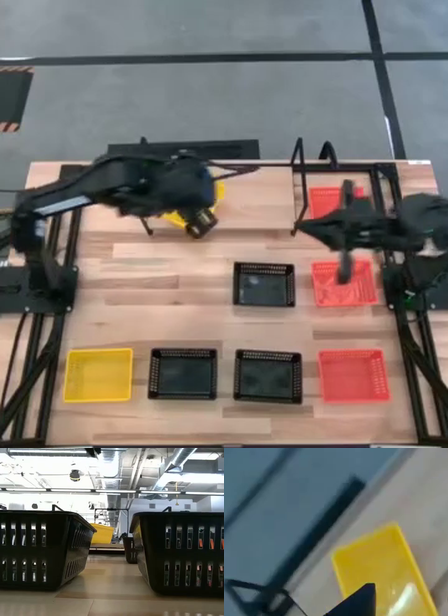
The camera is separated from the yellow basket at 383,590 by 0.4 m.
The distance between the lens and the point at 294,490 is 1.9 m.
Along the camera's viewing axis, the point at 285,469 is 2.0 m out.
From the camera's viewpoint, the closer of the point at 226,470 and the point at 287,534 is the point at 287,534.
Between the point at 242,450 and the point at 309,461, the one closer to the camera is the point at 309,461.
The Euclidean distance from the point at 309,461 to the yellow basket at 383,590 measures 1.7 m.
